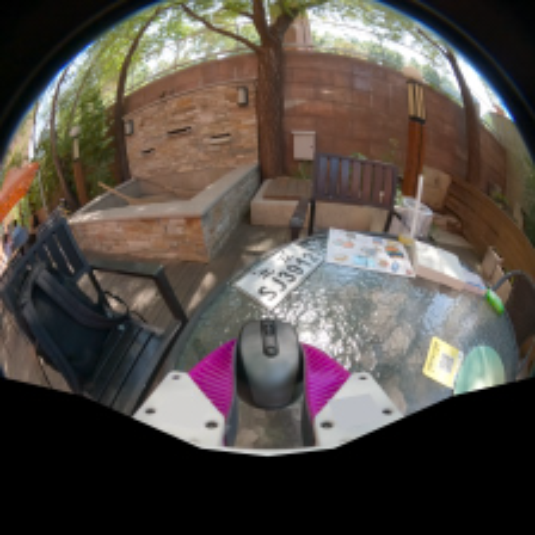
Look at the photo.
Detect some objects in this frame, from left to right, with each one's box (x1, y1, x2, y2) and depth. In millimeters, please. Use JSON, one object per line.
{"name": "brown wooden chair", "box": [289, 153, 399, 241], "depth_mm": 1005}
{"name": "illustrated paper sheet", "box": [325, 229, 416, 277], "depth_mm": 457}
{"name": "cardboard box", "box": [408, 241, 466, 291], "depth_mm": 372}

